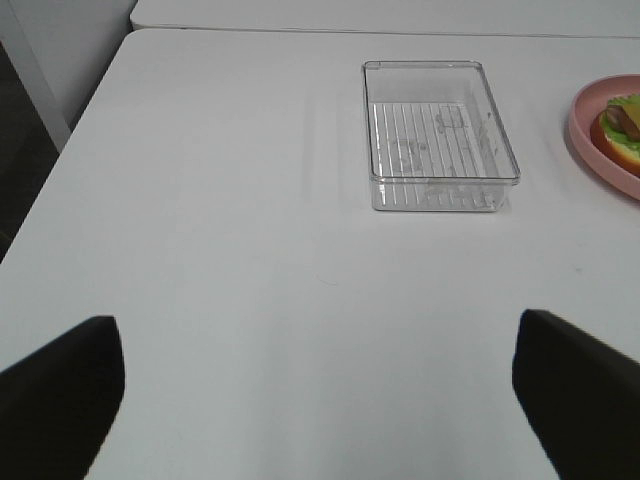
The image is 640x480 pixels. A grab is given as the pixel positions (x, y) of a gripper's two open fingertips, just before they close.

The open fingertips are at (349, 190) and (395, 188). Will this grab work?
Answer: No

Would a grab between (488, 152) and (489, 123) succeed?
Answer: No

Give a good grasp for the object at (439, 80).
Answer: [[463, 136], [512, 134]]

